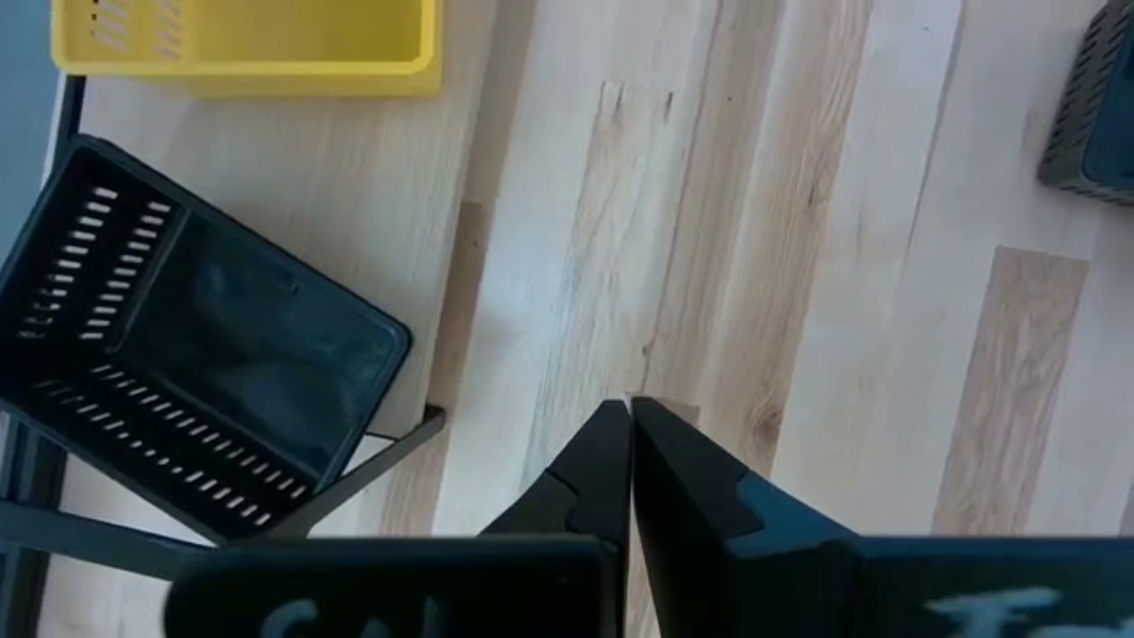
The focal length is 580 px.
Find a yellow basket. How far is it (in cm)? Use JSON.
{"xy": [225, 46], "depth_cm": 28.3}
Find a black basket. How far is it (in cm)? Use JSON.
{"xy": [202, 364], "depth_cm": 28.4}
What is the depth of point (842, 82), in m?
0.301
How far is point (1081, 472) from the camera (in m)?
0.296
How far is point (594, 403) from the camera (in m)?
0.316
